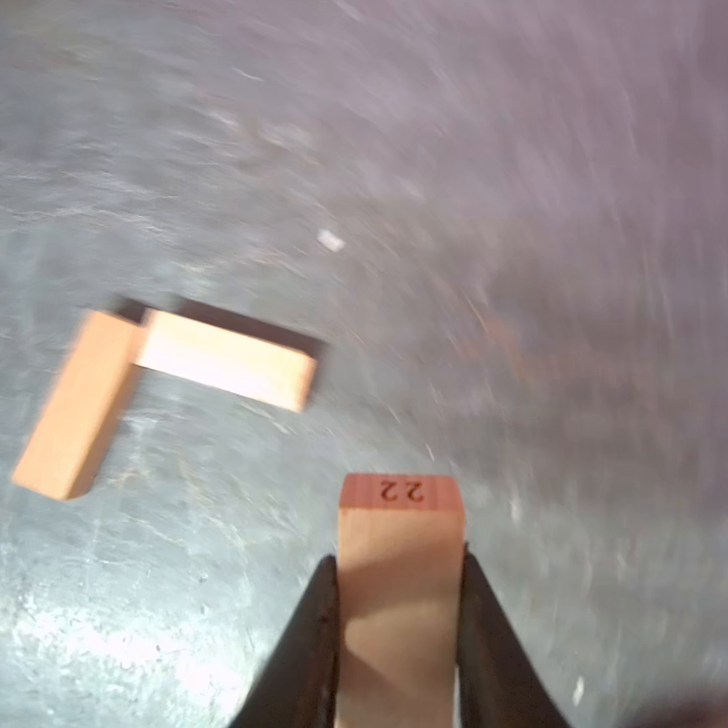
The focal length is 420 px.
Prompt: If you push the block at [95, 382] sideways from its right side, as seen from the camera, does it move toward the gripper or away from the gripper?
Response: away from the gripper

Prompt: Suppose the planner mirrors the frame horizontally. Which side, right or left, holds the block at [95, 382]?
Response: right

